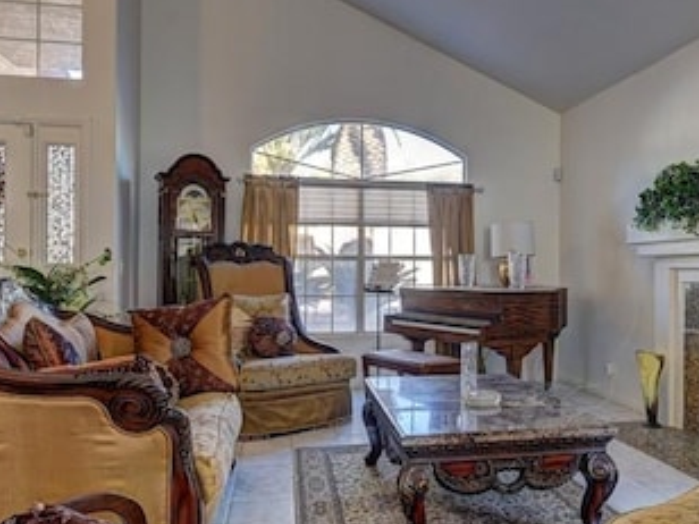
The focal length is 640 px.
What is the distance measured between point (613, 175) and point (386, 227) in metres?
2.24

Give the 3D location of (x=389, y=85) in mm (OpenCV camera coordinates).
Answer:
(433, -1754, 6412)

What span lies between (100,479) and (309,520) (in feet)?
3.37

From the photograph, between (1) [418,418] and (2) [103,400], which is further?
(1) [418,418]

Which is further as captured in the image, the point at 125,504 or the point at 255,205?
the point at 255,205

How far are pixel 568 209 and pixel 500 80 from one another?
1481 mm

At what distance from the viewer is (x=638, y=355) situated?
4400mm

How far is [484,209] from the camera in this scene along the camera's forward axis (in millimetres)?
6460

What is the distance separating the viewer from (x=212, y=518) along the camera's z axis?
8.98ft

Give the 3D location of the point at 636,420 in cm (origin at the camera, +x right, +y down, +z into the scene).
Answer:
(211, 117, 444)

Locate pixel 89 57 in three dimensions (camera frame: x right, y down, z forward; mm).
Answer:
(-1901, -1540, 5249)

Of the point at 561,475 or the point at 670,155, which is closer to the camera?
the point at 561,475

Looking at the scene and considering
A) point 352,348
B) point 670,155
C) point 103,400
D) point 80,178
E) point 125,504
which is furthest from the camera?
point 352,348

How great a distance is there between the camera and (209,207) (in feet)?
19.4

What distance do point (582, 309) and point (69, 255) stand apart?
4377 mm

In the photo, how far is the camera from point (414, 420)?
8.95 feet

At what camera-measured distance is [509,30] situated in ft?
16.9

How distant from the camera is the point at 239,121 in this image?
622cm

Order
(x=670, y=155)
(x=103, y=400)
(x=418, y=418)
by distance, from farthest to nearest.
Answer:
(x=670, y=155) → (x=418, y=418) → (x=103, y=400)

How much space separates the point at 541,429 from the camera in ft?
8.27

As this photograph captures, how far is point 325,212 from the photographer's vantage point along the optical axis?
6.37 m

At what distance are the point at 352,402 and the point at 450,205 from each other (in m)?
2.20

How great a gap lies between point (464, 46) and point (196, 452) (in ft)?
15.1
